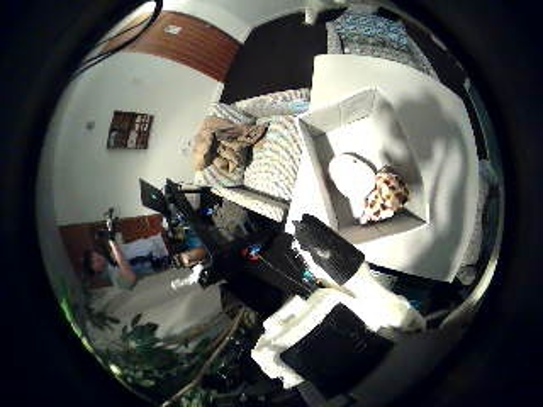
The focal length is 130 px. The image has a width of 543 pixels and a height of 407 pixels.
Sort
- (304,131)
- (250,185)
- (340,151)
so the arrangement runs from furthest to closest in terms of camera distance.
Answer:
(250,185), (340,151), (304,131)

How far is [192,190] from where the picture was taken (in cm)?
114.0

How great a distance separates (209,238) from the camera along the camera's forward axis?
752 mm

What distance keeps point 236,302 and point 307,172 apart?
4.777 feet

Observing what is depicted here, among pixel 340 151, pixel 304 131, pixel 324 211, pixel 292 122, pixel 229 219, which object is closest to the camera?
pixel 324 211

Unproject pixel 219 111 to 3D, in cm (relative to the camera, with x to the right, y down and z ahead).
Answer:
(-35.4, -64.7, 76.9)

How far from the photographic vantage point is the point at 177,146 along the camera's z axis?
1.724m

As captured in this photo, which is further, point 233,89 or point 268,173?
point 233,89

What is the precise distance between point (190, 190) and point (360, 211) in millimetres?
1310

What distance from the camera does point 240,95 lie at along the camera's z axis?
1628mm

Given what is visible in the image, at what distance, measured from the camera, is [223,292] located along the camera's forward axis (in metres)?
1.223

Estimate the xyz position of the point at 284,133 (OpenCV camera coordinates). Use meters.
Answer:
(0.107, -0.464, 0.816)

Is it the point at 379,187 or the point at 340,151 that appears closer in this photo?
the point at 379,187

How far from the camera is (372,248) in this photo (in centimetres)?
32.5

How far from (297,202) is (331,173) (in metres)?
0.177

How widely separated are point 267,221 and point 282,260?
0.453 m

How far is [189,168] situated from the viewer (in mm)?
2030

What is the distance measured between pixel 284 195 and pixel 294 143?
355 millimetres

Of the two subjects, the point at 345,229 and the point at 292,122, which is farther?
the point at 292,122

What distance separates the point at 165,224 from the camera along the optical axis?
1.006 metres

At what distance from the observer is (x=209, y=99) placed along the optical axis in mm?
1801

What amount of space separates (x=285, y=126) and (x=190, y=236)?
3.420 feet

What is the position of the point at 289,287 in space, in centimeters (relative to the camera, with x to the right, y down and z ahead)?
(22.8, 97.0, 123.7)
